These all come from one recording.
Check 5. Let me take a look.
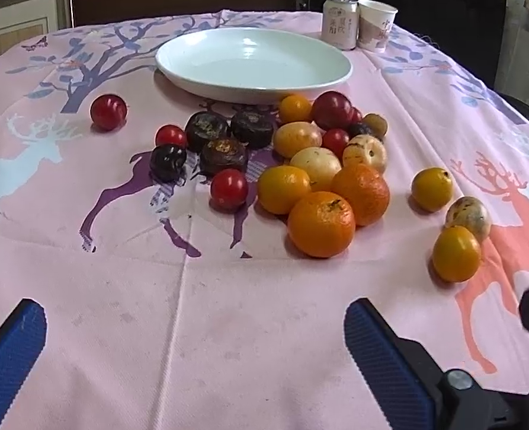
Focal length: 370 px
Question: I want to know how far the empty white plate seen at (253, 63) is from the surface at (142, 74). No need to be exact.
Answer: 16 cm.

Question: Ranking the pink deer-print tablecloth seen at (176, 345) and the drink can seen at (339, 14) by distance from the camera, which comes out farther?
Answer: The drink can.

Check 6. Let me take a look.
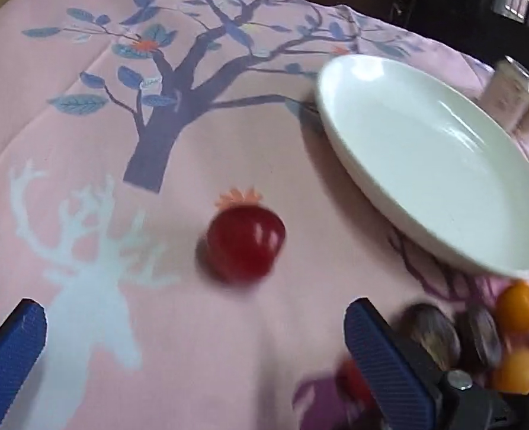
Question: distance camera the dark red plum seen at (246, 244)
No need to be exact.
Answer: 17 cm.

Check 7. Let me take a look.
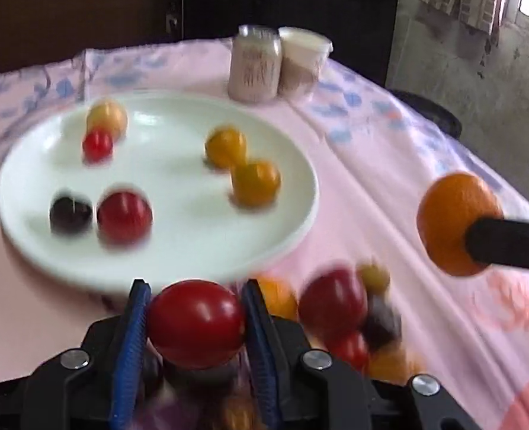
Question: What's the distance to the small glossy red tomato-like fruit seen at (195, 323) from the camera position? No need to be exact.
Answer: 10 cm.

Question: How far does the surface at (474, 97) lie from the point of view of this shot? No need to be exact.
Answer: 133 cm.

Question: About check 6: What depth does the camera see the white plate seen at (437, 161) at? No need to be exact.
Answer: 30 cm.

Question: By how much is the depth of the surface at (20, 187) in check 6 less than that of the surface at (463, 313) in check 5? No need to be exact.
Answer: 5 cm.

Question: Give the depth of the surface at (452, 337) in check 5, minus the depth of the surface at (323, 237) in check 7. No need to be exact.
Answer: -9 cm.

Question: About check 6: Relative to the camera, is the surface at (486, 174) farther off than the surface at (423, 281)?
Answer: Yes.

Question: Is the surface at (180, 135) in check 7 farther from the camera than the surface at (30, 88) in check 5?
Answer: No.

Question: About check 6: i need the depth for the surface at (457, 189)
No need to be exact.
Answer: 28 cm.

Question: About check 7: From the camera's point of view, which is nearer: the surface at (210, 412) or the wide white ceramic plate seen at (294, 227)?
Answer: The surface at (210, 412).

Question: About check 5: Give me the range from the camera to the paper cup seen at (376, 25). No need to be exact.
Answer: 56 cm.

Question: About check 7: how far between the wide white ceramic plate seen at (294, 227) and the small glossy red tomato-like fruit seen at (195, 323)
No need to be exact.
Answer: 16 cm.

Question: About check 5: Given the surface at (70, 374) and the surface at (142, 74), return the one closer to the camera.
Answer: The surface at (70, 374).

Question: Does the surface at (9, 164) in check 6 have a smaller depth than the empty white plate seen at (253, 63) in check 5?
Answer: Yes.

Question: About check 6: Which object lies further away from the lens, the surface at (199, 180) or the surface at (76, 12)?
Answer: The surface at (76, 12).

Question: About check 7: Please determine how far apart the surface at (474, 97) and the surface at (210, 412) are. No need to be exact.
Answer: 161 cm.

